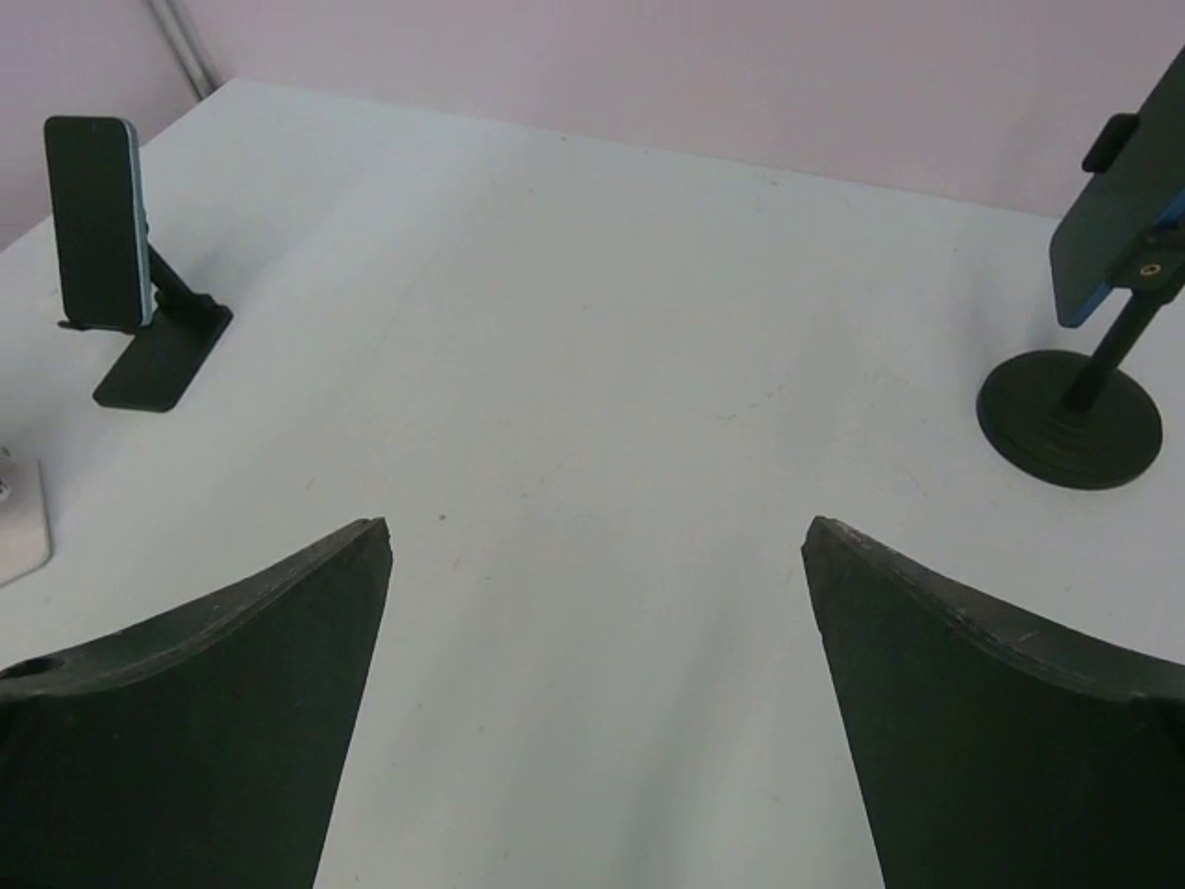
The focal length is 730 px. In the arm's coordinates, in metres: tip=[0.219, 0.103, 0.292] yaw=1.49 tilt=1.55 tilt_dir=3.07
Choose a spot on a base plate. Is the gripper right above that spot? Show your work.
Base plate: at (1100, 449)
Going straight down, the gripper lands at: (647, 818)
Error right in the image ≈ 0.297 m
Error up in the image ≈ 0.204 m
Image right, in the arm's axes = (cos(yaw), sin(yaw)) = (cos(1.49), sin(1.49)) = (0.081, 0.997)
Image up, in the arm's axes = (-sin(yaw), cos(yaw)) = (-0.997, 0.081)
Move = error right · image right + error up · image up = 0.297 · (0.081, 0.997) + 0.204 · (-0.997, 0.081) = (-0.179, 0.313) m
Goal = tip + move = (0.219, 0.103) + (-0.179, 0.313) = (0.040, 0.416) m
Distance to move = √((-0.179)² + 0.313²) = 0.361 m
Lined up (within 0.02 m)? 0.361 ≥ 0.02, so no
